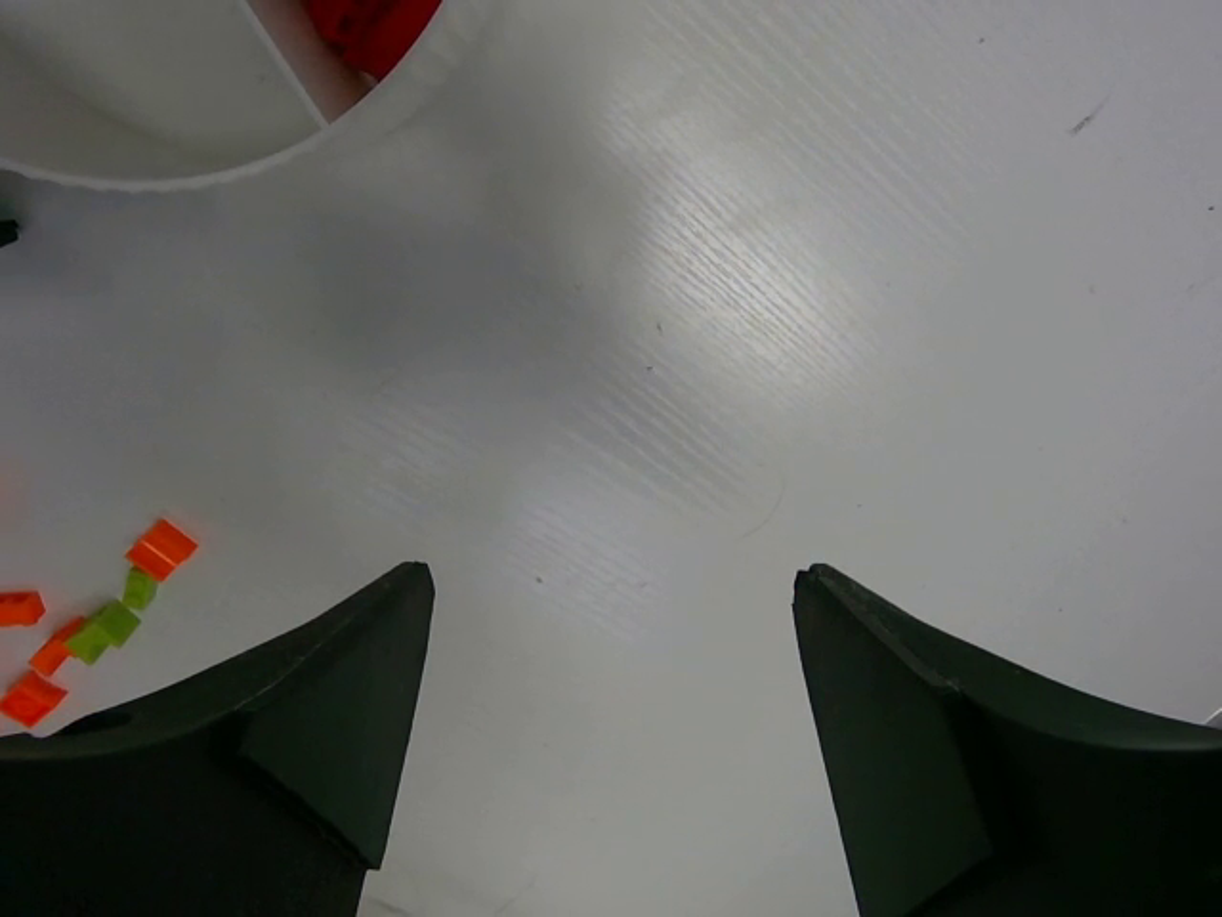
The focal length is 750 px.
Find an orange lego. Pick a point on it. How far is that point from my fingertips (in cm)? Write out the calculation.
Where the fingertips would meet: at (610, 577), depth ≈ 14.9 cm
Orange lego: at (163, 545), depth ≈ 26.9 cm
Ahead = object depth − fingertip depth = 26.9 − 14.9 = 12.0 cm
Right of the fingertips ≈ -16.4 cm
Down from the fingertips ≈ 0.6 cm
Straight-line distance = √(ahead² + right² + down²) = √(12.0² + (-16.4)² + 0.6²) = 20.3 cm
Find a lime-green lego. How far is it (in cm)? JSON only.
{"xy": [142, 587], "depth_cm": 26.9}
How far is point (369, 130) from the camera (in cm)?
22.3
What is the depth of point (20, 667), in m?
0.29
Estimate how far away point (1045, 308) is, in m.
0.27
